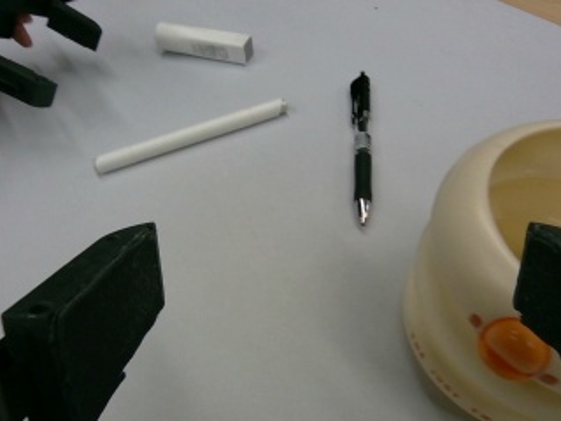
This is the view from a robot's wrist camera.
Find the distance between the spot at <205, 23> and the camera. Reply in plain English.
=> Roughly 39.2 cm from the viewpoint.
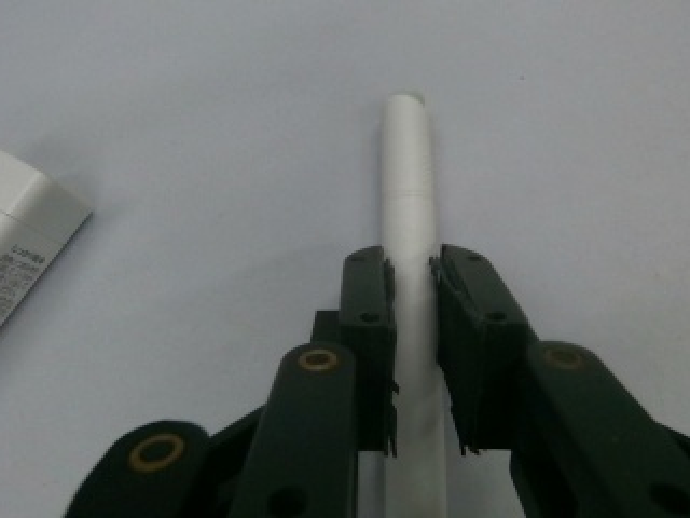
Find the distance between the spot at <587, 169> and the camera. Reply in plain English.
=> Roughly 12.1 cm from the viewpoint.
